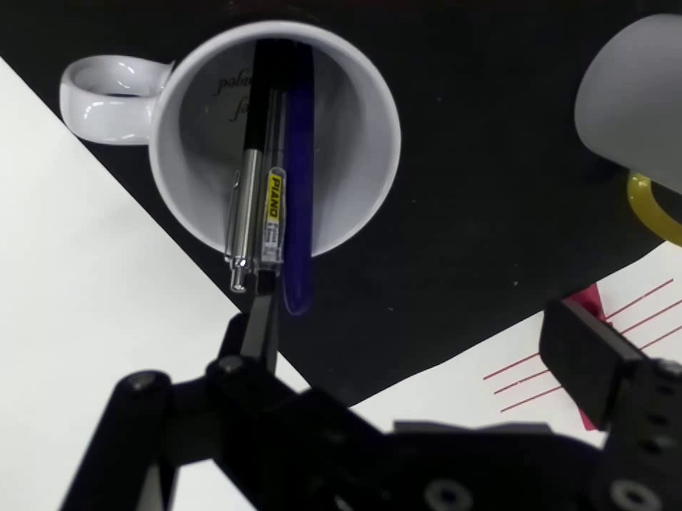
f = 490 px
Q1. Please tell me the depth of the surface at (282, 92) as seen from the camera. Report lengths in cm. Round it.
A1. The camera is 21 cm from the surface at (282, 92).

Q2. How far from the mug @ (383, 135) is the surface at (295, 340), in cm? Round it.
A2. It's about 21 cm.

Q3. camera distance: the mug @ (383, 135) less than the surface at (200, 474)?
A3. Yes.

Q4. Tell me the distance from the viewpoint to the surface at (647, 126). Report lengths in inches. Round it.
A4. Approximately 10 in.

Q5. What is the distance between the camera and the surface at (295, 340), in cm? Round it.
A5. I'd say 35 cm.

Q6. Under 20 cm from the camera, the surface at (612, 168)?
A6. No.

